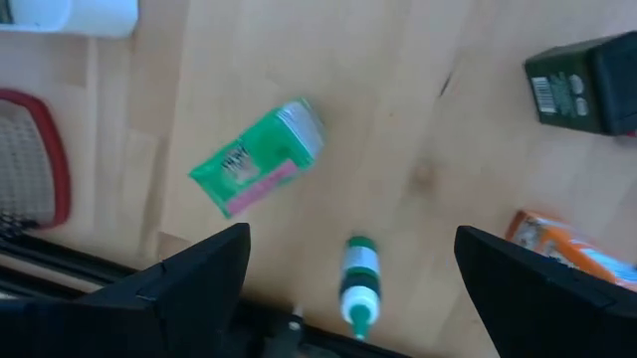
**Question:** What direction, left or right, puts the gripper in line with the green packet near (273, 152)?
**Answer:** left

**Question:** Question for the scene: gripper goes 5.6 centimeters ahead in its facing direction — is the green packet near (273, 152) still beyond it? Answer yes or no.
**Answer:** yes

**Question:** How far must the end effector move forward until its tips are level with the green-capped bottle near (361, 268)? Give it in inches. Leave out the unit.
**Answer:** 5

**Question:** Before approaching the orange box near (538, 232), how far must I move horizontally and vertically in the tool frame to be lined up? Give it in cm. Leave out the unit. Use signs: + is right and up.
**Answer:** (17, -7)

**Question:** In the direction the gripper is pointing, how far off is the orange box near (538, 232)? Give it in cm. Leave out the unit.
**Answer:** 14

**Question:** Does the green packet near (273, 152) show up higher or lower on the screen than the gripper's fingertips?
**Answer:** higher

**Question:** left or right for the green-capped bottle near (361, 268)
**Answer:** right

